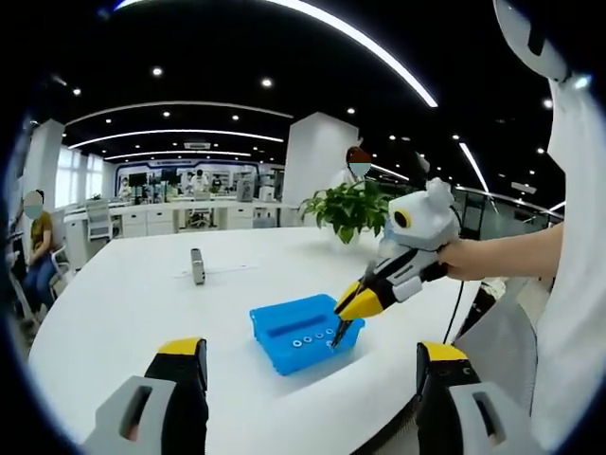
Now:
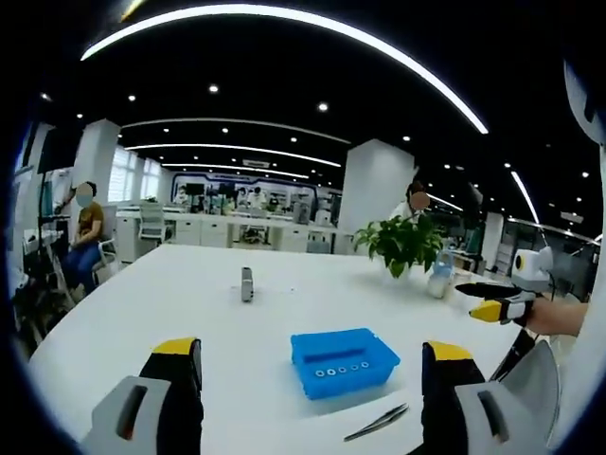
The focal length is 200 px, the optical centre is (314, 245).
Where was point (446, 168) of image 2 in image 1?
[391, 139]
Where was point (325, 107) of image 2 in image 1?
[268, 83]
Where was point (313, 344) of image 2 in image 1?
[274, 317]
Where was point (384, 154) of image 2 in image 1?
[328, 127]
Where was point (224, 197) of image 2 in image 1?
[167, 184]
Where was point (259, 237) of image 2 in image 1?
[205, 220]
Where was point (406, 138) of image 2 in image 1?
[351, 111]
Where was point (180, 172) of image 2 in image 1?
[122, 163]
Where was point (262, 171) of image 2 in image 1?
[204, 152]
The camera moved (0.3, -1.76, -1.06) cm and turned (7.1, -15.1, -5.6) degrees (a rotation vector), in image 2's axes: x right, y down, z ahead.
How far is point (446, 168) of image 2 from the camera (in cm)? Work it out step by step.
In image 1: (391, 139)
Lens distortion: too large to triangulate
Depth ≈ 333.2 cm
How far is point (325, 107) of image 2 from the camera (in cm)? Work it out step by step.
In image 1: (268, 83)
Lens distortion: too large to triangulate
Depth ≈ 232.8 cm
